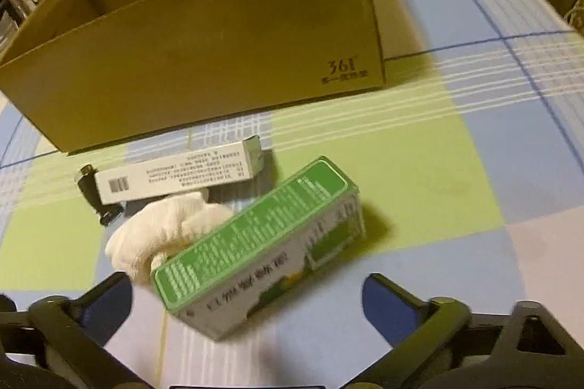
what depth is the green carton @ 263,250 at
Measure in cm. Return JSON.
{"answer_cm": 19.4}
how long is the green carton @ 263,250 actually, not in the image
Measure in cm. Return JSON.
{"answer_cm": 11.4}
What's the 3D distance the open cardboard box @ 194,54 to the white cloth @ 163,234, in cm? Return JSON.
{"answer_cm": 13.9}
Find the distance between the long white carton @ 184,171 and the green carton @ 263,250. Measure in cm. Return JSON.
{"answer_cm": 10.6}
